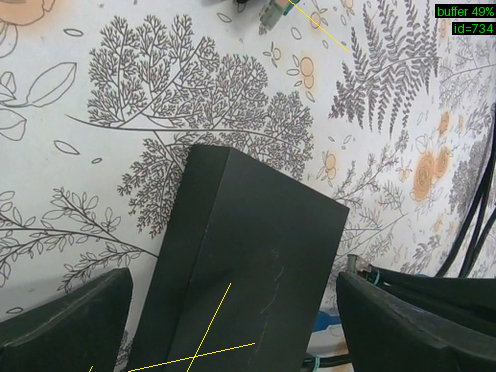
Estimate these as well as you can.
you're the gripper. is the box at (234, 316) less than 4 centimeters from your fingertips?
Yes.
